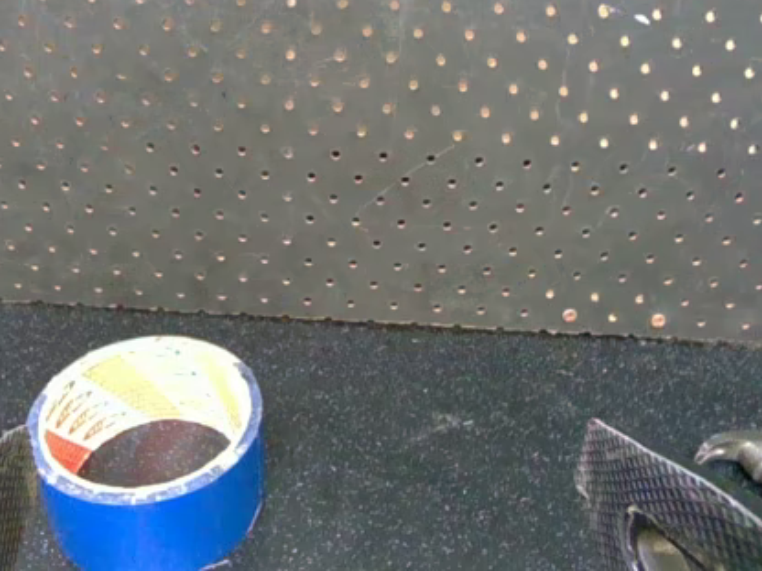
Are the fingers to the right of the tape roll at (171, 524)? True or false? True.
So to get the tape roll at (171, 524) to the pegboard at (513, 121), are we moving it closer to the camera or farther from the camera? farther
Relative to the gripper, is the pegboard at (513, 121) on the left side? True or false? False.
which way does the pegboard at (513, 121) move in the image to get to the tape roll at (171, 524), up or down? down
